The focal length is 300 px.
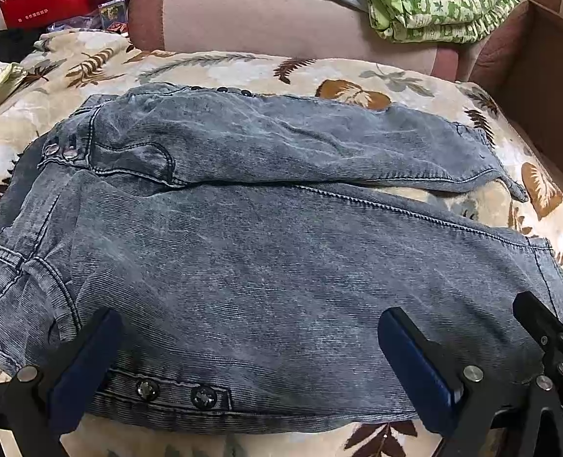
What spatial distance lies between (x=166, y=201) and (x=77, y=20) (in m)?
0.60

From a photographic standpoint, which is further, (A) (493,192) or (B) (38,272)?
(A) (493,192)

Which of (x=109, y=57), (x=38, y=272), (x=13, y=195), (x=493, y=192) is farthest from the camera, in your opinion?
(x=109, y=57)

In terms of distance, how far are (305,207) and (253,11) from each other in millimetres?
484

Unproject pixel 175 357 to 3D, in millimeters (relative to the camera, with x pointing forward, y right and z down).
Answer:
(154, -59, 75)

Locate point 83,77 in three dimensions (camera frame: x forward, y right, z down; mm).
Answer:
(377, -324, -256)

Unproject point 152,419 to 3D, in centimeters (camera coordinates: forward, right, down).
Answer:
(13.1, -6.8, 10.7)

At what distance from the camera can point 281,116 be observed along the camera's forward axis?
332 mm

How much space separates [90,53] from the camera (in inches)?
16.86

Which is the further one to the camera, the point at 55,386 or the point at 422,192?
the point at 422,192

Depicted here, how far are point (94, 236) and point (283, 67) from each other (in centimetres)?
43.2

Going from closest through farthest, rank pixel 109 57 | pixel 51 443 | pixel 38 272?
pixel 51 443 → pixel 38 272 → pixel 109 57

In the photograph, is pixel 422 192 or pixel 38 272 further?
pixel 422 192

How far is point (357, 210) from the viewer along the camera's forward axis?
0.26 metres

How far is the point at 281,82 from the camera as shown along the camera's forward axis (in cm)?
42.4

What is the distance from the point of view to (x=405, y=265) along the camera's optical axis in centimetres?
23.4

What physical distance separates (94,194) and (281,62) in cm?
42.9

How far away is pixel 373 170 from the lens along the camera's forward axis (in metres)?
0.27

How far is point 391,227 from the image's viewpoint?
0.843 ft

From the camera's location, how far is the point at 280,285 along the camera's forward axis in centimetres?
20.6

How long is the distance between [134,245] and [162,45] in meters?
0.53

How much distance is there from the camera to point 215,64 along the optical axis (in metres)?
0.44

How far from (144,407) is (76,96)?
1.402 ft
